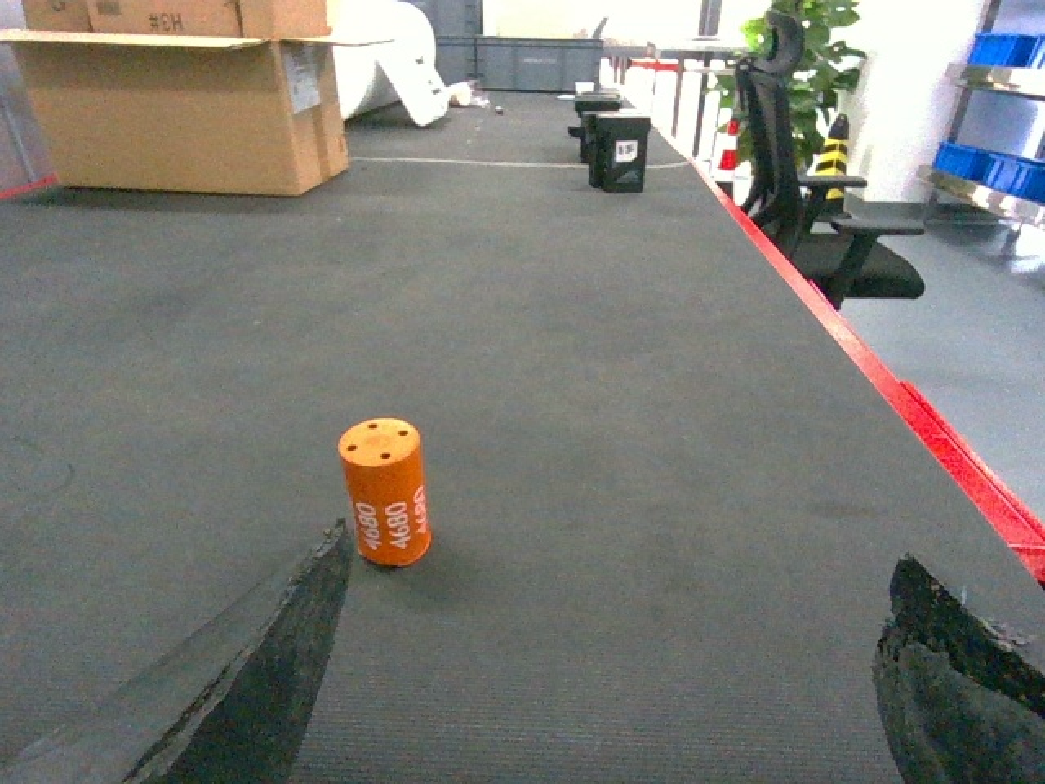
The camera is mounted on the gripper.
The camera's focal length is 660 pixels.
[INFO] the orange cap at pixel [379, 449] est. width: 3.9 centimeters
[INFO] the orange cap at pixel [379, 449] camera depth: 35.9 centimeters
